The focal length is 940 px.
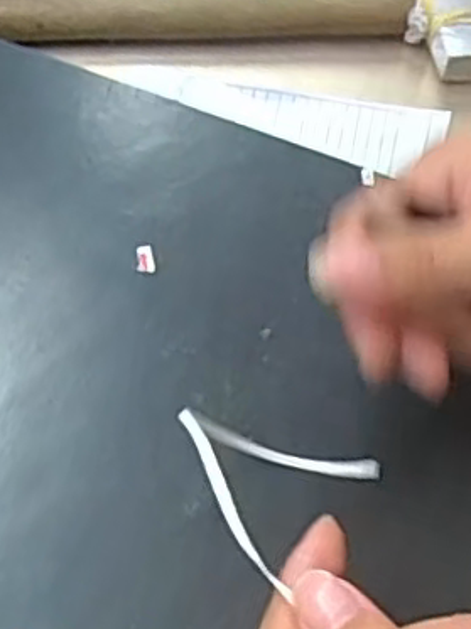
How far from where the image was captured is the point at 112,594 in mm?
301

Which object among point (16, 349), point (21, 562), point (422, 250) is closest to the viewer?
point (422, 250)

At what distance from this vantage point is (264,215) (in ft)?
1.217

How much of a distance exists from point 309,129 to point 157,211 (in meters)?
0.095

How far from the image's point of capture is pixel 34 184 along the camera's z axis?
36.6 cm

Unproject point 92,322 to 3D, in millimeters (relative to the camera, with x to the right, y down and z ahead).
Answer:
(-53, 3, 343)

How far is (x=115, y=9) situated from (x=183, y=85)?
4.7 cm

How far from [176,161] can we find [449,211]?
136 mm

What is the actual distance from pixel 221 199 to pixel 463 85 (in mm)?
142

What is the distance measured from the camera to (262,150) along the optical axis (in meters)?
0.385

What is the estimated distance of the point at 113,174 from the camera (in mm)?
370

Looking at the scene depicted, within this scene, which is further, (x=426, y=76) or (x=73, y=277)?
(x=426, y=76)

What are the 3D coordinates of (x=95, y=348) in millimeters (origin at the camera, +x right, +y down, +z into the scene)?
(-51, 12, 339)

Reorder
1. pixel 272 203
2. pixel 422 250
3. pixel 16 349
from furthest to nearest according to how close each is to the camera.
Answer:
pixel 272 203, pixel 16 349, pixel 422 250

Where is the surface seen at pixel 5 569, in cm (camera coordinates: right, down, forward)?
(-7.3, 8.1, 30.1)

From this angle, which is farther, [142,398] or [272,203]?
[272,203]

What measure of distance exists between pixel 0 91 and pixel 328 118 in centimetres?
14.3

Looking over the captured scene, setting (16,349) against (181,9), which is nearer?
(16,349)

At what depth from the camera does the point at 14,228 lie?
1.168 feet

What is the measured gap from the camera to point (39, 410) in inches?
12.85

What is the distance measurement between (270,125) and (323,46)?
5.1 cm

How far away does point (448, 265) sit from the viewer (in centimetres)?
25.9

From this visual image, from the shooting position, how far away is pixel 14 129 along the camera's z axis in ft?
1.231
